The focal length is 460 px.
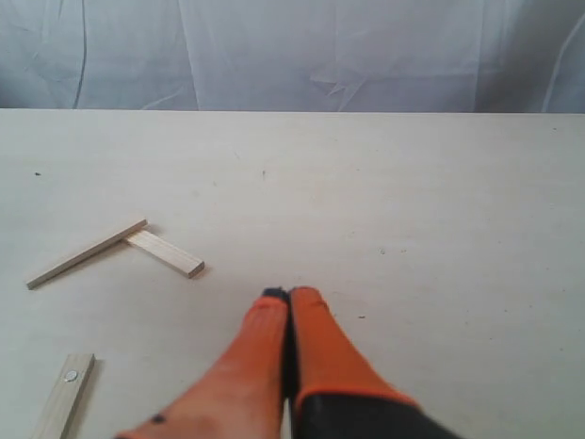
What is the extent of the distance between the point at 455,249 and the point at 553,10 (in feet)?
1.472

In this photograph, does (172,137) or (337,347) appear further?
(172,137)

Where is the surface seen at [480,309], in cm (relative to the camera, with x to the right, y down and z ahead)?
(14.2, 6.8, 35.7)

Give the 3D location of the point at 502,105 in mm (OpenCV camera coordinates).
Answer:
(332, -180, 733)

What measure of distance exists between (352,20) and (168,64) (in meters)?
0.307

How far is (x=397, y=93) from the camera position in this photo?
29.04 inches

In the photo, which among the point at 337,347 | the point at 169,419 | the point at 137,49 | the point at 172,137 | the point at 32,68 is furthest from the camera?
the point at 32,68

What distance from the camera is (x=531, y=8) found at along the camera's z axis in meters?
0.642

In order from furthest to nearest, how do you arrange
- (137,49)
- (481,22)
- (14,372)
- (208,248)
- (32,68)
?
1. (32,68)
2. (137,49)
3. (481,22)
4. (208,248)
5. (14,372)

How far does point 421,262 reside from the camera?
401mm

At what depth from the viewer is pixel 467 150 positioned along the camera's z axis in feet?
1.851

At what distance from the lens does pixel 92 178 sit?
53.5cm

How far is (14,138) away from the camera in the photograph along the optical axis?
2.072ft

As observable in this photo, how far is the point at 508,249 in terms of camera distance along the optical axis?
0.413 meters

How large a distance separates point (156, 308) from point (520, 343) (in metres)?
0.268

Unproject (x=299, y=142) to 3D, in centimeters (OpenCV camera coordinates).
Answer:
(0.9, -9.9, 59.5)

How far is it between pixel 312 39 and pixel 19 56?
50.5 cm

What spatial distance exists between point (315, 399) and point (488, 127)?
0.614m

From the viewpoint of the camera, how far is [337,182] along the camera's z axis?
51.3 centimetres

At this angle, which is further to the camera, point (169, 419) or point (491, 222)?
point (491, 222)

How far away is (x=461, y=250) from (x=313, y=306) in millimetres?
339

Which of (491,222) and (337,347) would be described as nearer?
(337,347)

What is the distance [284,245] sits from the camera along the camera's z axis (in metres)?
0.426
